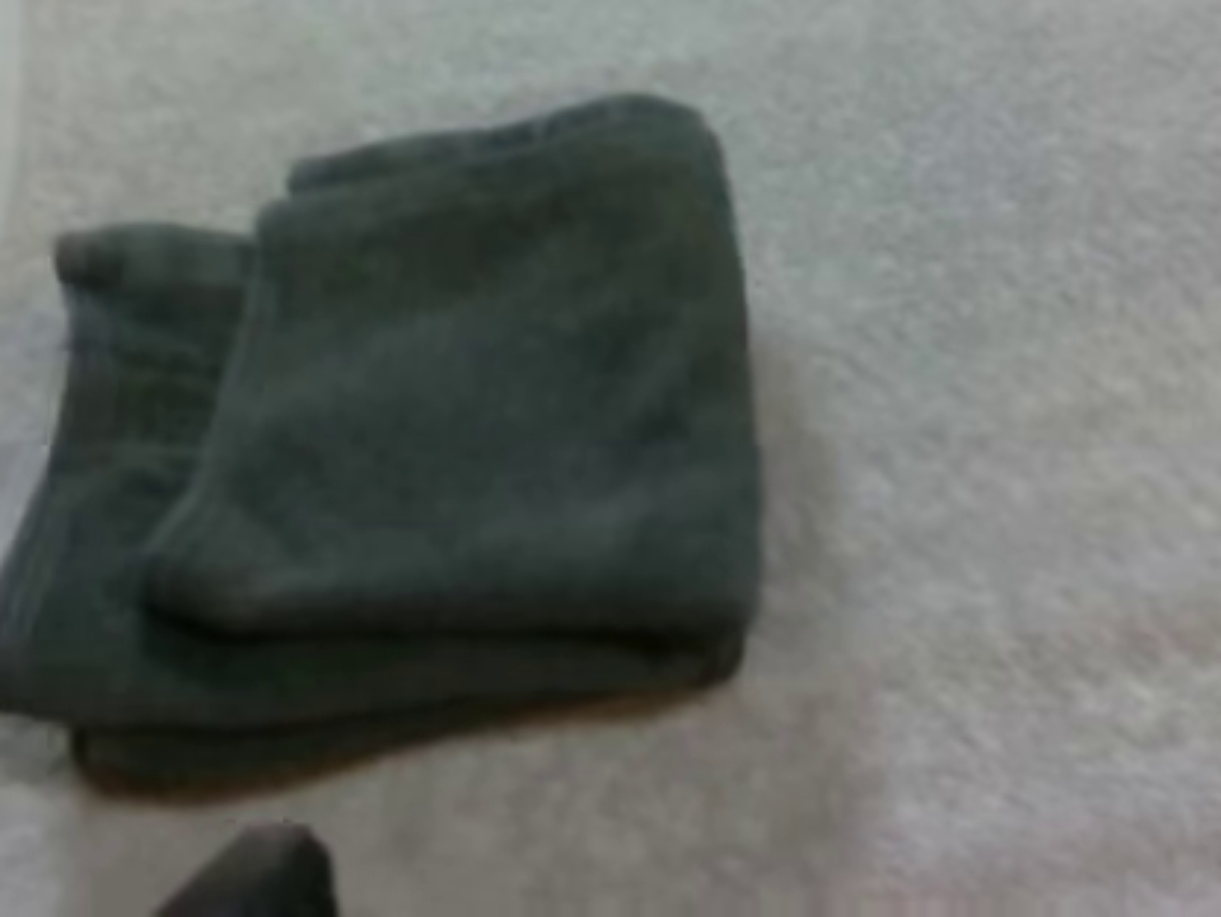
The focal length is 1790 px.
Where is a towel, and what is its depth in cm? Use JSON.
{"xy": [461, 490], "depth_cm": 37.8}
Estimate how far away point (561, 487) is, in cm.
37.9
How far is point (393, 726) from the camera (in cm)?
37.6
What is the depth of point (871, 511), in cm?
40.2
